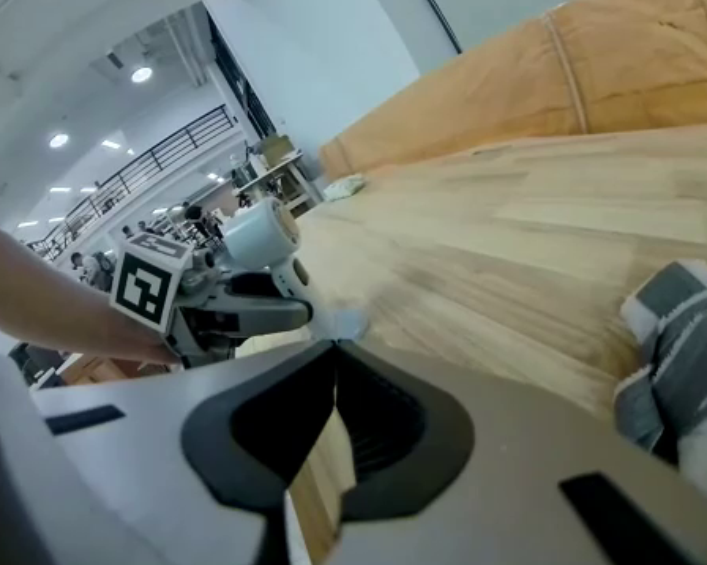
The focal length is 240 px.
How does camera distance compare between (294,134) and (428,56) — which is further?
(294,134)

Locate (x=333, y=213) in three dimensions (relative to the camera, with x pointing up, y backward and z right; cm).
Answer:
(23.3, -78.7, -6.7)

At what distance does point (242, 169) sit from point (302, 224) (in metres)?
1.201

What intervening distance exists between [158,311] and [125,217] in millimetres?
6480

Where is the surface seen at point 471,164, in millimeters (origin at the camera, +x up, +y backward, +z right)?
(281, -516, 300)

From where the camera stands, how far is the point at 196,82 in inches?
139.06

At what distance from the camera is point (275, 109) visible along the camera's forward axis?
6.404ft

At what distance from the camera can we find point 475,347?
192 millimetres

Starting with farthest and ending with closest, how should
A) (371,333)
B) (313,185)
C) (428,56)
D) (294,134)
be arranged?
1. (294,134)
2. (313,185)
3. (428,56)
4. (371,333)

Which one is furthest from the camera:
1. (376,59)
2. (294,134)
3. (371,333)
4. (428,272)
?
(294,134)

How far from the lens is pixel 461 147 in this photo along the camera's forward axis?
2.104ft

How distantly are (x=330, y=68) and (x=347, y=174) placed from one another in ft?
2.163

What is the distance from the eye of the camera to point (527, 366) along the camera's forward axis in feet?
0.508

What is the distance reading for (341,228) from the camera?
0.619 meters

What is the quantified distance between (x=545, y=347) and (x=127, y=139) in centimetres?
682.5

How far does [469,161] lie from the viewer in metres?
0.543

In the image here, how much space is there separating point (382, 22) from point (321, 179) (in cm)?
132.2

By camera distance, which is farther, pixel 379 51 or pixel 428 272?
pixel 379 51

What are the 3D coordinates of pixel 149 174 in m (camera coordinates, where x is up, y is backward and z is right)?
(2.264, -4.037, -4.756)

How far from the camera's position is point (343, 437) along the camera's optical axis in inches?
7.29

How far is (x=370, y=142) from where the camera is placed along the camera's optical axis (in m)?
1.024

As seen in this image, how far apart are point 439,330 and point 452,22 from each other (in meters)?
1.038

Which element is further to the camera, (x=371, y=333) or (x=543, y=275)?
(x=371, y=333)
